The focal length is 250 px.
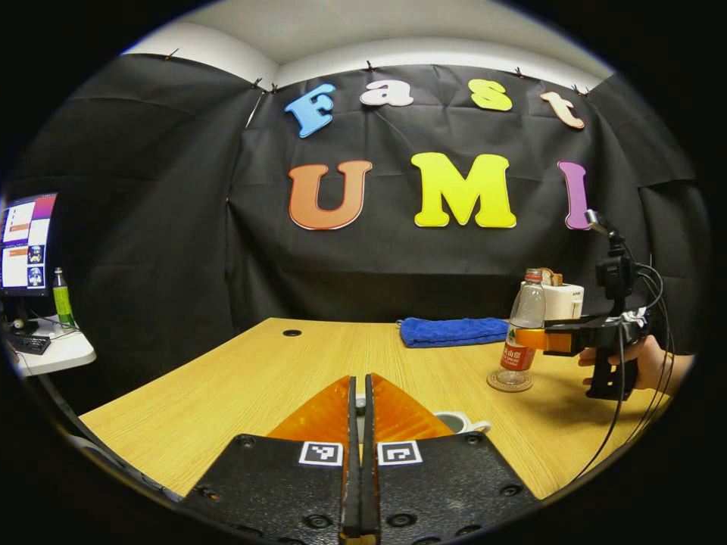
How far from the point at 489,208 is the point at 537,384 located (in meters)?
0.59

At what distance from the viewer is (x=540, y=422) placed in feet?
0.61

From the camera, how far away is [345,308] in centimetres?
78.0

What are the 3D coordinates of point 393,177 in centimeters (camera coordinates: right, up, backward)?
(10.1, 36.4, -75.5)

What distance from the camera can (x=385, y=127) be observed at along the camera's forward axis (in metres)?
0.77

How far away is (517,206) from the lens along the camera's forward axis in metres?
0.64

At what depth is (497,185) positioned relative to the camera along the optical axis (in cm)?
65.5

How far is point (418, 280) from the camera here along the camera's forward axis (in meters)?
0.72

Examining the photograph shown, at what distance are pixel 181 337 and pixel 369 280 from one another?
0.69 metres

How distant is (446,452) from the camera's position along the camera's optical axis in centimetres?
5.7

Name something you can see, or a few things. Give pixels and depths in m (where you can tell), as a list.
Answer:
- white teapot (460, 421): 0.166 m
- monitor (24, 242)
- green bottle (62, 299)

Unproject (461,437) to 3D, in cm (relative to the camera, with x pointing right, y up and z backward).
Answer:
(3.6, -6.8, -6.3)

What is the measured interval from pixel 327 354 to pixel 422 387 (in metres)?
0.22

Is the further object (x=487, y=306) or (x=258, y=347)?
(x=487, y=306)

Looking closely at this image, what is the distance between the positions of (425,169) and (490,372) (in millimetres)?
697

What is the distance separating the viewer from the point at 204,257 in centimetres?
73.1

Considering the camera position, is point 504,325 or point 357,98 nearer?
point 504,325
